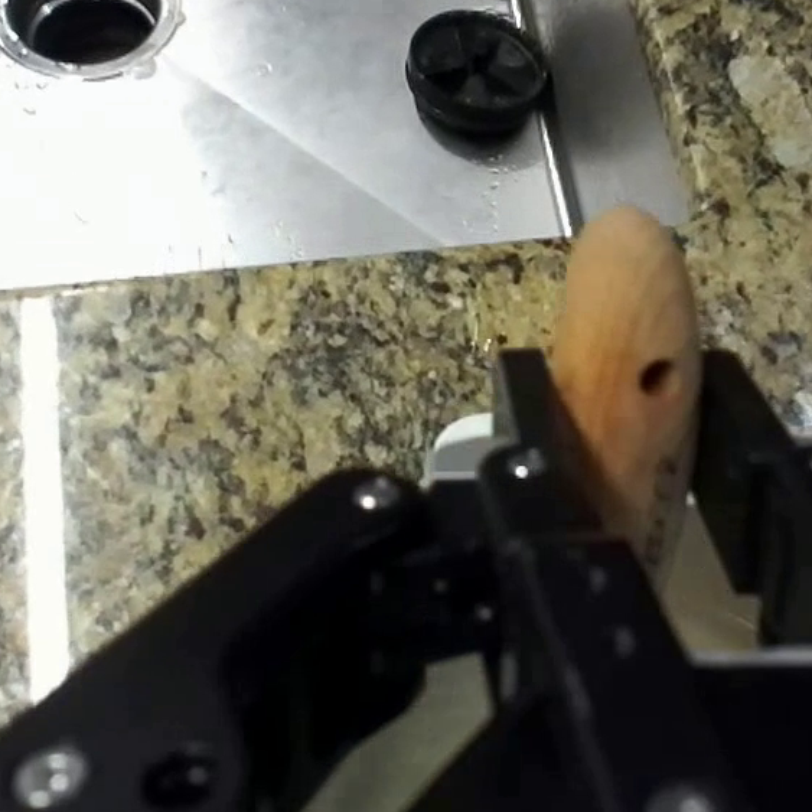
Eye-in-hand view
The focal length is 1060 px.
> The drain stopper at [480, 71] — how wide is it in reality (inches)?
around 3.4 in
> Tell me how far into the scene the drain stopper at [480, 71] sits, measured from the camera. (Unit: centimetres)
around 63.2 cm
